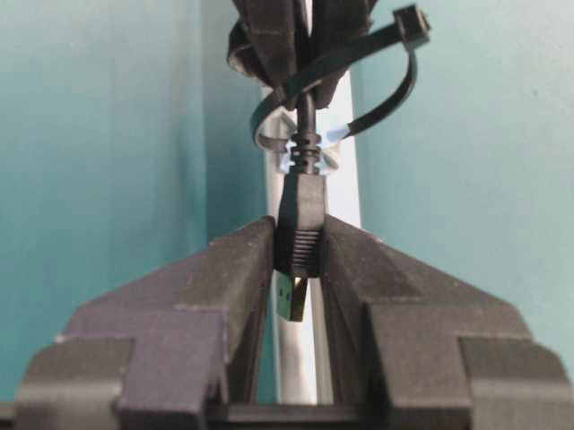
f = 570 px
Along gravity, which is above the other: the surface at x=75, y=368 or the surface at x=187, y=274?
the surface at x=75, y=368
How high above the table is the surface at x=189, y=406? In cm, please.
15.0 cm
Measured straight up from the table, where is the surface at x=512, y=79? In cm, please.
0.0 cm
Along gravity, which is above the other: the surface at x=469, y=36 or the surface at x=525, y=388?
the surface at x=525, y=388
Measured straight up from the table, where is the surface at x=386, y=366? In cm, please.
14.8 cm
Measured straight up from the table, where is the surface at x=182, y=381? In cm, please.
14.8 cm
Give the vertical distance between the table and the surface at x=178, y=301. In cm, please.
13.5 cm
